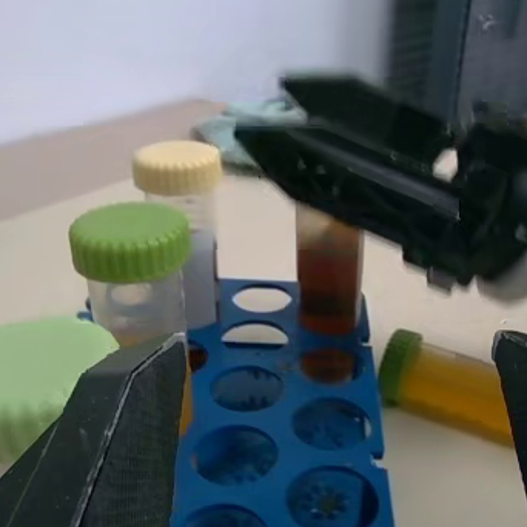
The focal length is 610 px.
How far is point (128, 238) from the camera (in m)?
0.17
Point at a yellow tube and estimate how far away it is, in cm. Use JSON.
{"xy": [455, 393], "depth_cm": 27.0}
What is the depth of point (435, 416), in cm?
27.5
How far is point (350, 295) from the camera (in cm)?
25.0
